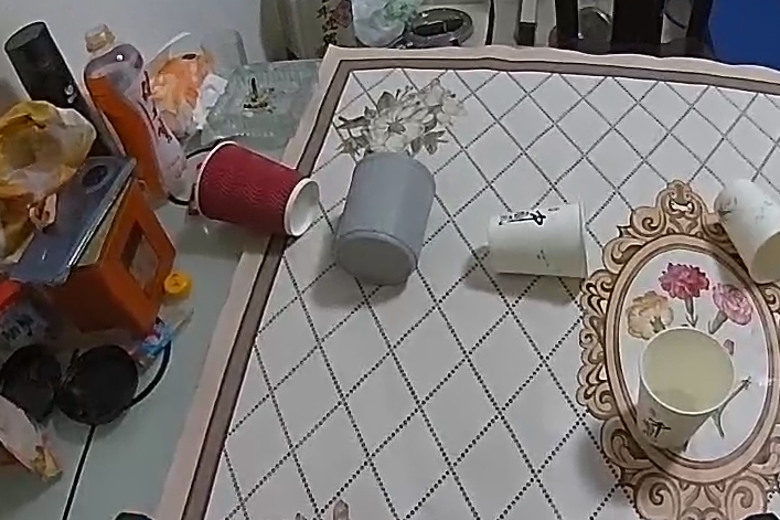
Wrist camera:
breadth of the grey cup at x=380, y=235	0.078 metres
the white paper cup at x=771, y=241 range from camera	0.571 metres
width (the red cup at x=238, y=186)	0.073 metres
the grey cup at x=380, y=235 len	0.125 metres
